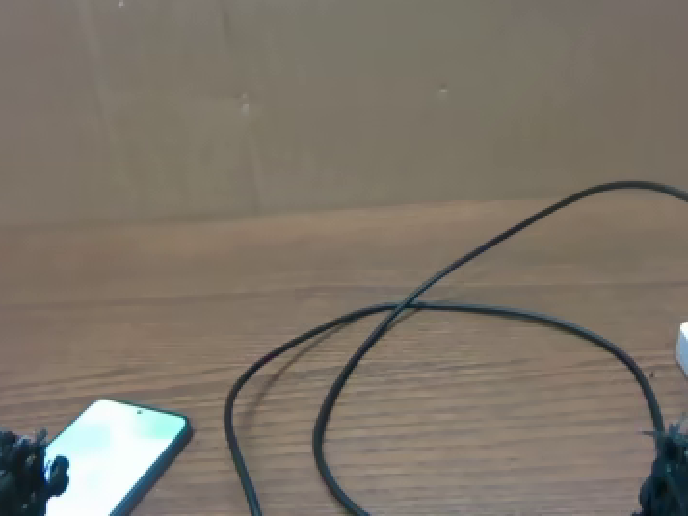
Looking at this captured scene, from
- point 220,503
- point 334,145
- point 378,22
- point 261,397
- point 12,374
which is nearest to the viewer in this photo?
point 220,503

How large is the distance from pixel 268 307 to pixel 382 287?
9.1 cm

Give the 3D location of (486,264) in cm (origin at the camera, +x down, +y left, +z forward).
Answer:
(0.5, -11.7, 51.1)

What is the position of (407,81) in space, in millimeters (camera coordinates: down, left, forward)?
(-166, -60, 581)

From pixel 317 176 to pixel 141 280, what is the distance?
0.199m

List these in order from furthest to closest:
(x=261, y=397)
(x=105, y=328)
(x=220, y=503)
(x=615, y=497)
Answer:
1. (x=105, y=328)
2. (x=261, y=397)
3. (x=220, y=503)
4. (x=615, y=497)

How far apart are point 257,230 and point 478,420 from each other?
0.332 m

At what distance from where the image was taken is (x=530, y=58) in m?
0.557

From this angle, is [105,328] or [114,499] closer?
[114,499]

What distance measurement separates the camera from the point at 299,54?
1.910ft

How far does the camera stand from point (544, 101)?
57.3 centimetres

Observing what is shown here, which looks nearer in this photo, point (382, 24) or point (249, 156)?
point (382, 24)

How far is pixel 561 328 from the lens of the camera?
0.424 metres

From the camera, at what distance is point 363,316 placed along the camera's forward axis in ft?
1.527

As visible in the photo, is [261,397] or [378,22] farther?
[378,22]

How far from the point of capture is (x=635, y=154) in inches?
23.09

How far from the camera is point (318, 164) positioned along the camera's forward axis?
62.9 centimetres

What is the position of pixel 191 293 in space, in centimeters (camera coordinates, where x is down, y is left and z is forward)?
(2.9, 12.7, 52.6)

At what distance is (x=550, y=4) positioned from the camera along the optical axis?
53.4 centimetres

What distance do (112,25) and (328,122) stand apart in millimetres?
225

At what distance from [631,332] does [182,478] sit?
294 mm

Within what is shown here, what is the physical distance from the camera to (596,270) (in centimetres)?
48.3

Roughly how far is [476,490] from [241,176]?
16.61 inches
